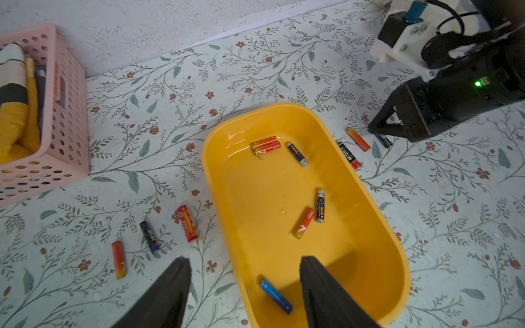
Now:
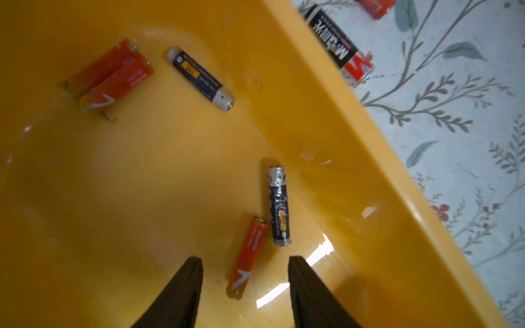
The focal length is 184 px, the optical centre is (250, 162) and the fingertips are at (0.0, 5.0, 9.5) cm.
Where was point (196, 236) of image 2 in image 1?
[284, 209]
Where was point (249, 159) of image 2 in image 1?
[311, 186]
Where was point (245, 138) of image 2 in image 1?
[310, 178]
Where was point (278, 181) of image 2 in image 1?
[321, 195]
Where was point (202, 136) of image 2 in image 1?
[293, 173]
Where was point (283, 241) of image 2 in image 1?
[321, 219]
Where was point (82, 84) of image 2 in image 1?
[258, 145]
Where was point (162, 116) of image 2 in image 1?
[280, 162]
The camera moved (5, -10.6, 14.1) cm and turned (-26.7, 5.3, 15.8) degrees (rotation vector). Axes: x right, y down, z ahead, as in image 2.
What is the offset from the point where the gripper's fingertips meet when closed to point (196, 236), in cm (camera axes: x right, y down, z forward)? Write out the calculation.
Match in image 1: (284, 209)
Lens distortion: small
Without the rotation = (284, 209) rotated by (26.7, -5.3, -15.8) degrees = (266, 114)
Shift in y = 114 - 236 = -122 px
Pixels from centre = 114 - 162 = -48 px
Depth = (focal length * move down - pixels from centre * move ahead) / shift = (184 * (-10.6) - (-48) * 14.1) / (-122) = (-1950.4 - (-676.8)) / (-122) = -1273.6 / (-122) = 10.4 cm
Right of the camera ~ -3.0 cm
Down from the camera ~ 3.9 cm
From the fingertips = (right, down, depth) - fingertips = (-3.0, 3.9, 10.4) - (0.0, 5.0, 9.5) = (-3.0, -1.1, 0.9) cm
Between the fingers? maybe
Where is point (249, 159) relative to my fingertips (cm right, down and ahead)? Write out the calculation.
Match in image 1: (311, 186)
Lens distortion: small, but non-square pixels can throw off triangulation
Estimated depth ~ 10.2 cm
Right of the camera = (x - centre x) * depth / focal length = (249 - 250) * 10.2 / 184 = -0.1 cm
Down from the camera = (y - centre y) * depth / focal length = (159 - 162) * 10.2 / 184 = -0.2 cm
From the fingertips = (right, down, depth) - fingertips = (-0.1, -0.2, 10.2) - (0.0, 5.0, 9.5) = (-0.1, -5.2, 0.7) cm
Between the fingers? no
